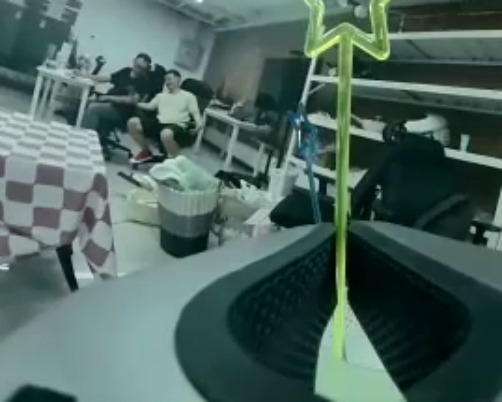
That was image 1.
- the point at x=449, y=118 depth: 2.0 m
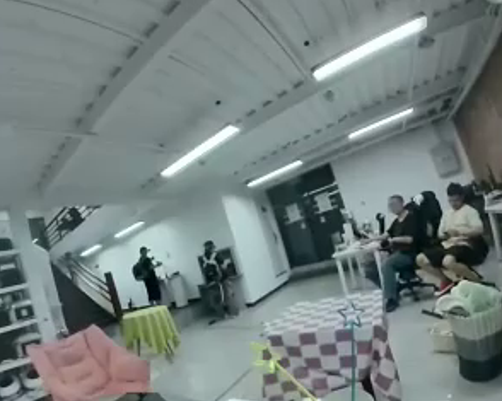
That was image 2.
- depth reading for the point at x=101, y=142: 2.8 m
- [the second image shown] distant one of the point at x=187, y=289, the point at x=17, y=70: The point at x=187, y=289
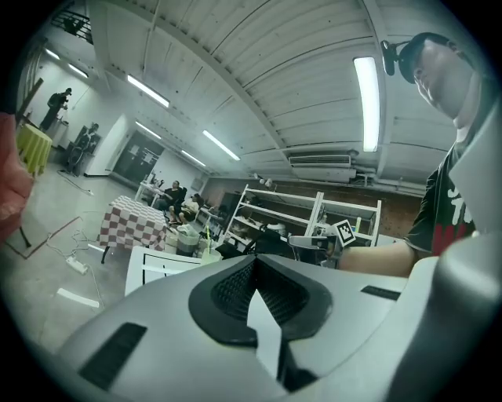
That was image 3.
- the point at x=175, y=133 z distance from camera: 3.9 m
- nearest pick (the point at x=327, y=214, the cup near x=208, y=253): The cup near x=208, y=253
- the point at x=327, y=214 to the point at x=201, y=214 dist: 5.0 m
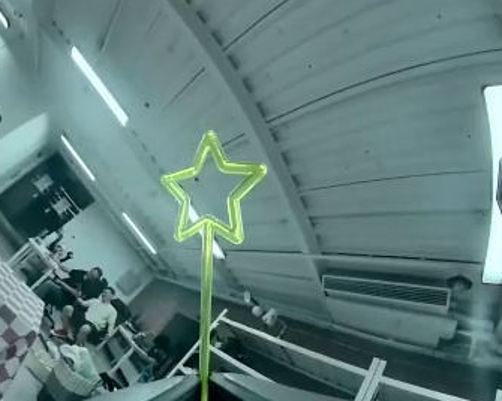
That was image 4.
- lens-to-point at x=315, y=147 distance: 2.1 m
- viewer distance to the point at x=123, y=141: 3.6 m
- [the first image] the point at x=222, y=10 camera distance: 4.9 m
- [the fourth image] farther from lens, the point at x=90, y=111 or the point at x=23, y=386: The point at x=90, y=111
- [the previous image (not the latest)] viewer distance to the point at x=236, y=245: 2.3 m
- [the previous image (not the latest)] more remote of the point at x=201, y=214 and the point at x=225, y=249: The point at x=201, y=214
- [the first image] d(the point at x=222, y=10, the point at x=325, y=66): 3.5 m
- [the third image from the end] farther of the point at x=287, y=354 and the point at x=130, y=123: The point at x=130, y=123
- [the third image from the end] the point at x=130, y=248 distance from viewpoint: 4.6 m
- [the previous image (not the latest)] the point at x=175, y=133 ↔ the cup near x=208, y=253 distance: 5.2 m
